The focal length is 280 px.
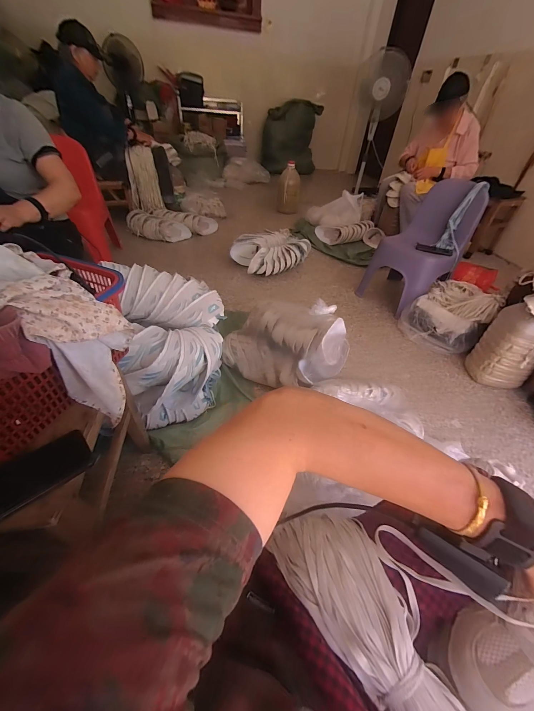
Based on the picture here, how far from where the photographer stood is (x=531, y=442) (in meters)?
0.958

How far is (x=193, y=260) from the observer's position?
1780 mm

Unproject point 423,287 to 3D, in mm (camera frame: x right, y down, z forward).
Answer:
(756, -328, 1330)

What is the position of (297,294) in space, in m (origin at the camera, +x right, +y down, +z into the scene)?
(0.173, -0.348, 1.575)

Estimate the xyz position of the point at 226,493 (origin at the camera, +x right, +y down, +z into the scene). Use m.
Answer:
(-0.024, 0.082, 0.164)

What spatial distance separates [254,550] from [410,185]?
2320 millimetres

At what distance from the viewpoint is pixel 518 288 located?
106.9 centimetres

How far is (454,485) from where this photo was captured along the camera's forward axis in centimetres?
20.6

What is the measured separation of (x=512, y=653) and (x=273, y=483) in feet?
1.066

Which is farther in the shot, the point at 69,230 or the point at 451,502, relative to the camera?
the point at 69,230

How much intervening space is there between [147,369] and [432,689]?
62.6cm

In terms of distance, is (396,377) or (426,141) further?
(426,141)

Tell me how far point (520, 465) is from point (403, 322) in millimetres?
703

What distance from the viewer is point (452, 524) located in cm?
21.1

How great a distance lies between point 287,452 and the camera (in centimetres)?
20.1

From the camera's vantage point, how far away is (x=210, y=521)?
15.2 centimetres

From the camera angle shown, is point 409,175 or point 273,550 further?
point 409,175

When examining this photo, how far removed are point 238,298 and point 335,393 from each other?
2.850 ft

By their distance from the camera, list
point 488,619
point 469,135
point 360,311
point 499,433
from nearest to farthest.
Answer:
point 488,619
point 499,433
point 360,311
point 469,135

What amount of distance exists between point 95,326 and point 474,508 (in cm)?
44.4

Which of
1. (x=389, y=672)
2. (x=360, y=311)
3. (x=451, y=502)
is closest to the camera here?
(x=451, y=502)

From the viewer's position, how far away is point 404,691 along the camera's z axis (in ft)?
0.834

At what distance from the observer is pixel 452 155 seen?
5.904 feet
